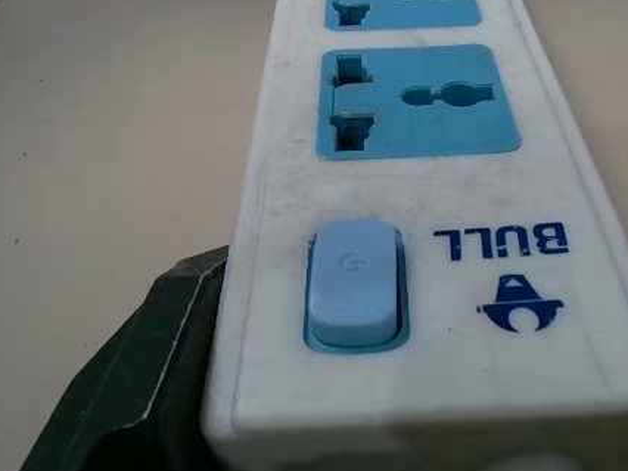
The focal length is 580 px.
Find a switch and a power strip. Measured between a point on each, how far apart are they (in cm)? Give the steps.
Switch: at (354, 257), depth ≈ 7.1 cm
Power strip: at (442, 338), depth ≈ 6.7 cm
Difference across the image ≈ 1.4 cm
Depth difference = 7.1 - 6.7 = 0.4 cm
Distance = √(difference across the image² + depth difference²) = √(1.4² + 0.4²) = 1.5 cm
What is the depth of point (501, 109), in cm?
9.6
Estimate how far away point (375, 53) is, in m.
0.111
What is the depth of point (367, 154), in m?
0.089
